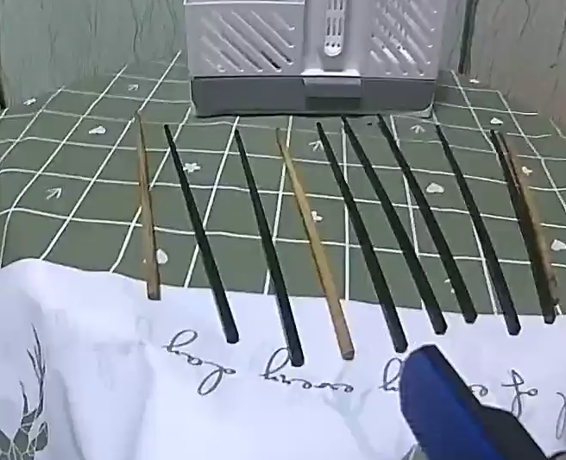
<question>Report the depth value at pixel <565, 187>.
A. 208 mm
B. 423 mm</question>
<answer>B. 423 mm</answer>
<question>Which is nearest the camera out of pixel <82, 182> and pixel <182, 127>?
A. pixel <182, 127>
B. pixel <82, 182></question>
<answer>B. pixel <82, 182></answer>
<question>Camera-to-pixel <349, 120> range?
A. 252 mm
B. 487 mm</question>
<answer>B. 487 mm</answer>
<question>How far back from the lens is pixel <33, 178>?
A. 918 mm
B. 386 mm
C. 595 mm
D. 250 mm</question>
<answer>B. 386 mm</answer>
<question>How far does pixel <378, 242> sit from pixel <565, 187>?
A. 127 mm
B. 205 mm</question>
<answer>B. 205 mm</answer>
